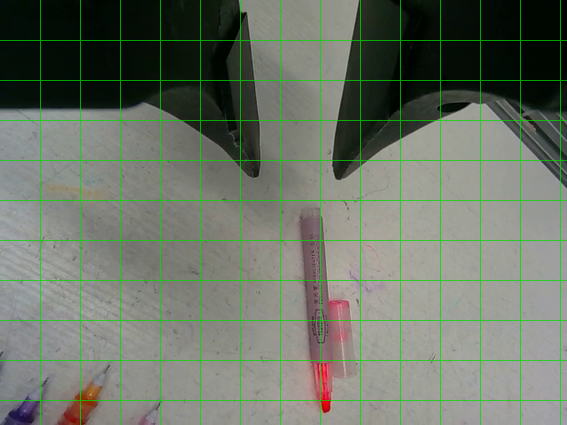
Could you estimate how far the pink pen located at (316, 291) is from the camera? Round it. Its depth is about 18cm.
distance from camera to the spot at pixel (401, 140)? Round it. The spot at pixel (401, 140) sits about 24cm away.
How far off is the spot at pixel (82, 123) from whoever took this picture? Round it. I'd estimate 16cm.
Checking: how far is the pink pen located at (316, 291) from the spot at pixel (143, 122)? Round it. roughly 12cm
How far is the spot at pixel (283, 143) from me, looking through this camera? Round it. Depth: 20cm.
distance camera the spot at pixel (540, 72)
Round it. Close to 4cm.
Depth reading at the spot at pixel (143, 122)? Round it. 17cm, roughly.
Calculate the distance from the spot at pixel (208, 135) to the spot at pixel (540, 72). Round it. Straight line: 8cm.
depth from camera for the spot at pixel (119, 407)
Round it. The spot at pixel (119, 407) sits about 14cm away.
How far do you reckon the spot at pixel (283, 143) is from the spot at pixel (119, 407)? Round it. I'd say 15cm.
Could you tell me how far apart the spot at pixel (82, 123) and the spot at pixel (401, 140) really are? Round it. My estimate is 19cm.
